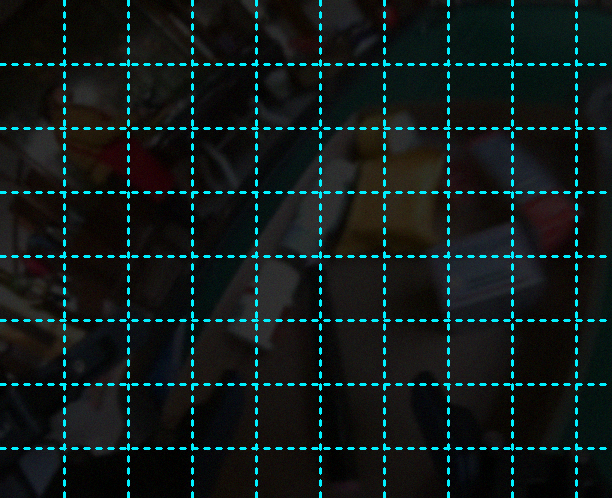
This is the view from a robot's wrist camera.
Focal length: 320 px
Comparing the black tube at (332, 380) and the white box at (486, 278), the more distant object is the black tube.
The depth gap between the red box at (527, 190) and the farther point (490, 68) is 12.1 cm.
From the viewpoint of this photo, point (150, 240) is 172.7 cm away.
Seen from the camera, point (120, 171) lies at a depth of 144.6 cm.
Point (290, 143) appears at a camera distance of 34.1 cm.
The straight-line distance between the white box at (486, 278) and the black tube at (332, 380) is 8.8 cm.
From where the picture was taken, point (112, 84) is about 219.5 cm away.
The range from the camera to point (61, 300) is 232.9 cm.
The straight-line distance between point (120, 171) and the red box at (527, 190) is 176.6 cm.
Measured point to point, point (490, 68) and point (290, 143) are 23.2 cm apart.
